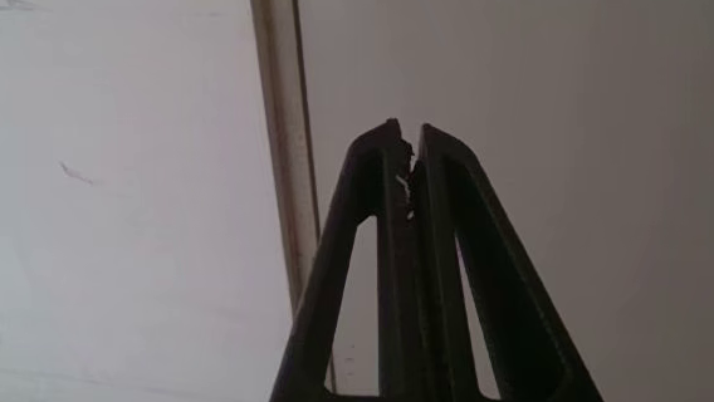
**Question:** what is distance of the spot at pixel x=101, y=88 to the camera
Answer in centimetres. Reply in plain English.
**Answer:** About 78.9 centimeters.

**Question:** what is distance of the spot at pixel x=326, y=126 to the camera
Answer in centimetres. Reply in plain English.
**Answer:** About 82.0 centimeters.

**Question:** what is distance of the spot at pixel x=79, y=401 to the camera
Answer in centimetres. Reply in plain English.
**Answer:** About 117.1 centimeters.

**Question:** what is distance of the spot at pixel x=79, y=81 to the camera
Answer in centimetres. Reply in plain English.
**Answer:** About 78.8 centimeters.

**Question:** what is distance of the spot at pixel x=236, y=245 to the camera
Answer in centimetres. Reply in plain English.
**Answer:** About 91.0 centimeters.

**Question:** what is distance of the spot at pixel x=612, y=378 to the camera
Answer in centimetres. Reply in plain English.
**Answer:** About 100.5 centimeters.

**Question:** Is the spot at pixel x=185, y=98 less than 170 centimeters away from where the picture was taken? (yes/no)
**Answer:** yes

